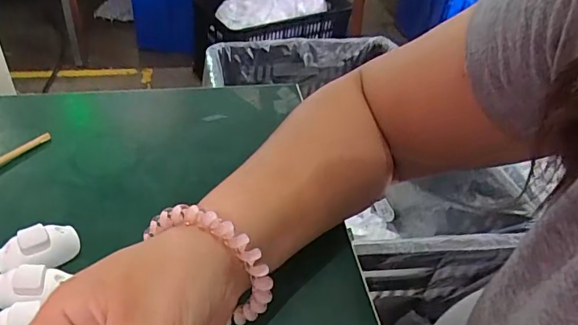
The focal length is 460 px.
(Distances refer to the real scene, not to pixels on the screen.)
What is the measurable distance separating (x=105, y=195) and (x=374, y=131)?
20.3 centimetres

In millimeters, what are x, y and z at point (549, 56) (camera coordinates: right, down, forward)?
(107, -43, 225)

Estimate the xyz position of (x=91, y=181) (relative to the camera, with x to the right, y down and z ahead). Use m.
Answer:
(-0.158, 0.015, 0.350)

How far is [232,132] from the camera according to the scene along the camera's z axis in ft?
1.377

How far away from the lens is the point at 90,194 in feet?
1.125

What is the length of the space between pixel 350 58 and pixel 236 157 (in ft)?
2.000

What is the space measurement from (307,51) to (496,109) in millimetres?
697

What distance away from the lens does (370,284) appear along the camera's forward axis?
57.5 centimetres

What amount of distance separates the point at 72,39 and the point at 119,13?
1.346ft

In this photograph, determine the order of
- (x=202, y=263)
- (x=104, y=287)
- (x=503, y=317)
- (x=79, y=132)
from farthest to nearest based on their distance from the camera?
1. (x=79, y=132)
2. (x=503, y=317)
3. (x=202, y=263)
4. (x=104, y=287)

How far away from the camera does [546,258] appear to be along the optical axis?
220 mm

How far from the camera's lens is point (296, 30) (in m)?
1.796

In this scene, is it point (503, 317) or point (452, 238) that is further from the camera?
point (452, 238)

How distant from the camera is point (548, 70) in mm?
228

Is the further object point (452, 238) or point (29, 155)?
point (452, 238)

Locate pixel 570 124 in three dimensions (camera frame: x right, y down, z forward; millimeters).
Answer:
(111, -14, 215)

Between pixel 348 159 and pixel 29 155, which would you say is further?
pixel 29 155

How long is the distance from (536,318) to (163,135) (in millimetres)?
309

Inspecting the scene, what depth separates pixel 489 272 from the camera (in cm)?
59.5

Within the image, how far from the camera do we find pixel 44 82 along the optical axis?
1926 millimetres

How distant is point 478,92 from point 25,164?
1.069ft

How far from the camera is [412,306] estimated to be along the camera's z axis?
48.1 cm

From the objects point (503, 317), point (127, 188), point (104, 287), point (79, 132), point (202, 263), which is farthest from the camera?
point (79, 132)
